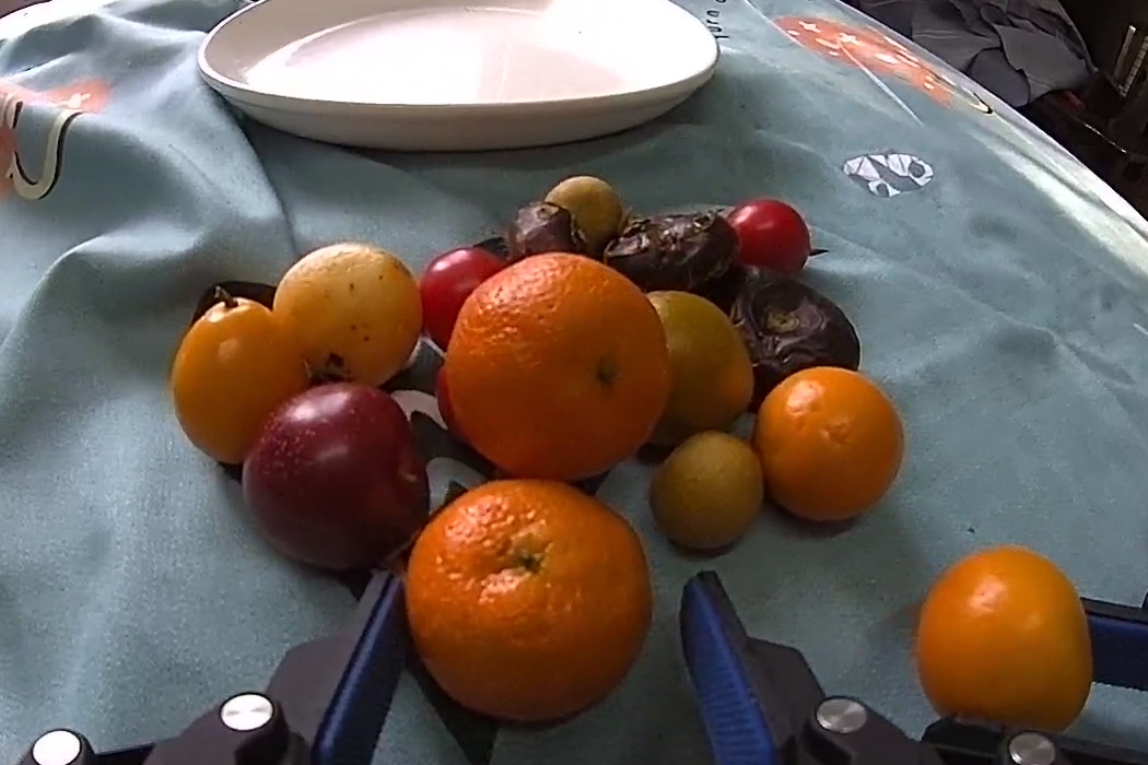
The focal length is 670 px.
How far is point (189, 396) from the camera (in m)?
0.14
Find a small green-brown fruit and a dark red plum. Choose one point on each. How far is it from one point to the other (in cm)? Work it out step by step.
Small green-brown fruit: at (704, 487), depth ≈ 14.2 cm
Dark red plum: at (335, 473), depth ≈ 12.3 cm
Difference in the image plane ≈ 7.4 cm
Depth difference = 14.2 - 12.3 = 1.9 cm
Distance = √(difference in the image plane² + depth difference²) = √(7.4² + 1.9²) = 7.6 cm
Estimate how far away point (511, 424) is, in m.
0.12
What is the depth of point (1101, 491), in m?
0.16
